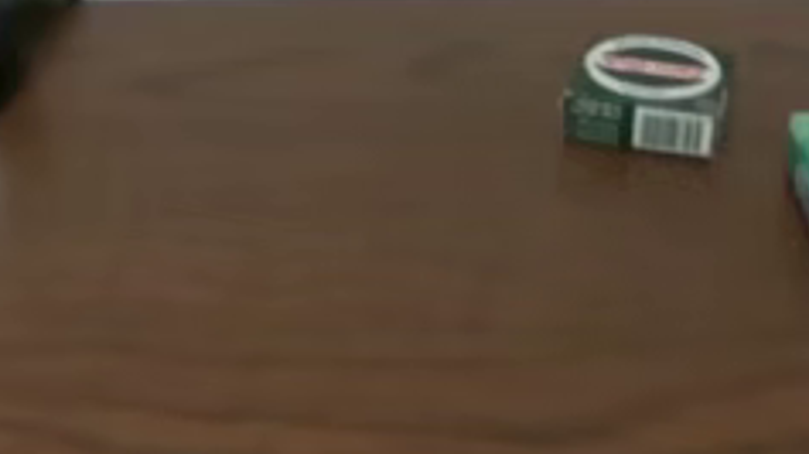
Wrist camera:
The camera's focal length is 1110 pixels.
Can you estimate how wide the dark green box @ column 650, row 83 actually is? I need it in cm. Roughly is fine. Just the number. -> 6
